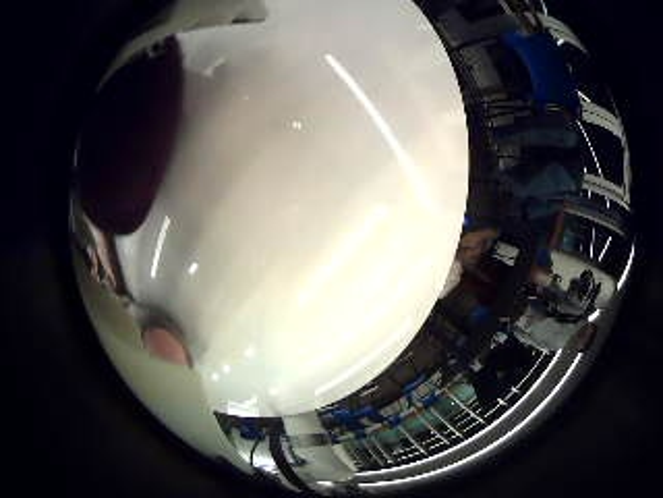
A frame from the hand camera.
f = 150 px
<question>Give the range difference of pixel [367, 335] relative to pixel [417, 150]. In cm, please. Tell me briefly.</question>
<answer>I'd say 3.0 centimeters.</answer>
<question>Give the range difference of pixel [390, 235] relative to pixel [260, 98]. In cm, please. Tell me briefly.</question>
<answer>I'd say 4.9 centimeters.</answer>
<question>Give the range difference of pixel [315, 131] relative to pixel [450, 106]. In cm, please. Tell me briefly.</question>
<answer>I'd say -3.2 centimeters.</answer>
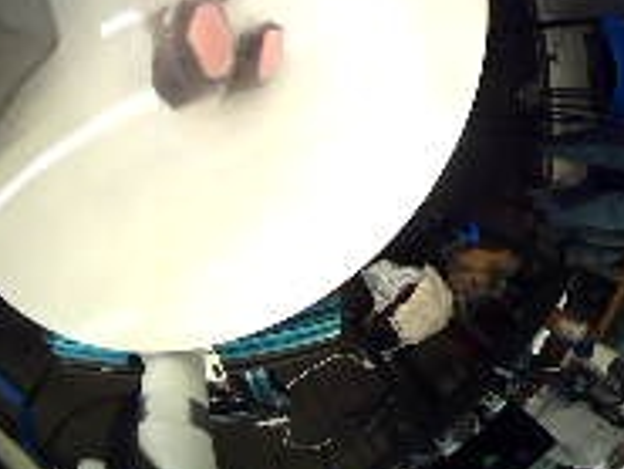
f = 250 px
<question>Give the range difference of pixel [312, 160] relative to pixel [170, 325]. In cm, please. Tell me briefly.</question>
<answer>I'd say -4.2 centimeters.</answer>
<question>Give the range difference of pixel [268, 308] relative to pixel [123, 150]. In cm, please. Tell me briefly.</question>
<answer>I'd say 13.1 centimeters.</answer>
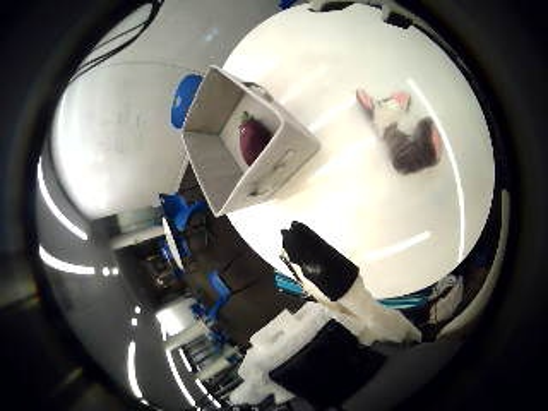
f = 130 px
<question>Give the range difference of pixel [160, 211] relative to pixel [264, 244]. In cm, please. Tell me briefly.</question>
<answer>I'd say 347.6 centimeters.</answer>
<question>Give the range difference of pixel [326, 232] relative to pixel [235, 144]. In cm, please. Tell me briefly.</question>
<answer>I'd say -11.6 centimeters.</answer>
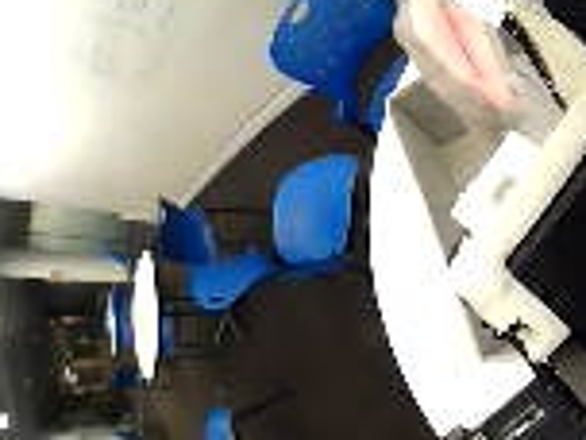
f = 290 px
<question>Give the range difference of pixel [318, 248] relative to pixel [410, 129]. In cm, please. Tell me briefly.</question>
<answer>I'd say 71.1 centimeters.</answer>
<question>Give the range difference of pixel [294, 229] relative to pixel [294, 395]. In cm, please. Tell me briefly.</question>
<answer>I'd say -51.2 centimeters.</answer>
